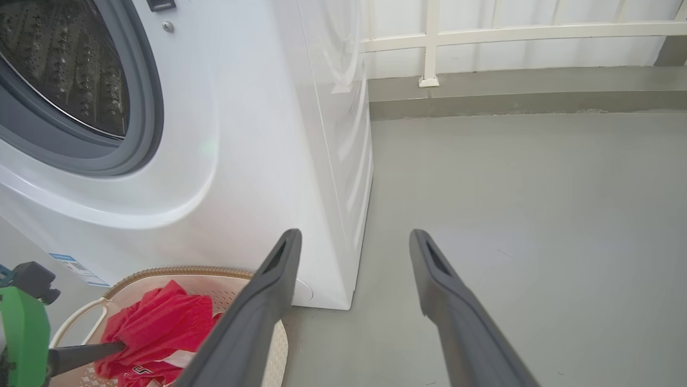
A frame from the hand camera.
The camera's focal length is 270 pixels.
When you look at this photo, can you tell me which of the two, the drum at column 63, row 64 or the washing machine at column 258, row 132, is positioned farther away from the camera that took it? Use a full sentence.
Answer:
Ranking the drum at column 63, row 64 and the washing machine at column 258, row 132 by depth, the farther comes out as the drum.
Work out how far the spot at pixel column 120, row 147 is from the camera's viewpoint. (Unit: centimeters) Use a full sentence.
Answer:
From the lens, the spot at pixel column 120, row 147 is about 29.5 centimeters away.
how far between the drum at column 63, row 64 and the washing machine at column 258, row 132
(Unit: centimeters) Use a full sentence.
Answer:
Taking depth into account, the drum at column 63, row 64 and the washing machine at column 258, row 132 are 52.0 centimeters apart.
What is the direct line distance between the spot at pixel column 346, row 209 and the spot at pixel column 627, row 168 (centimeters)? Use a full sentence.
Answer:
The direct distance between the spot at pixel column 346, row 209 and the spot at pixel column 627, row 168 works out to 67.3 centimeters.
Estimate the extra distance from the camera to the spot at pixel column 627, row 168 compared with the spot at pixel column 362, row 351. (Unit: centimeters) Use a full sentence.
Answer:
With the spot at pixel column 362, row 351 set to zero depth, the spot at pixel column 627, row 168 sits at 17.7 centimeters.
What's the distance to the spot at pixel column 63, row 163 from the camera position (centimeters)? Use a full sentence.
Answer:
Looking through the camera, the spot at pixel column 63, row 163 is about 33.6 centimeters away.
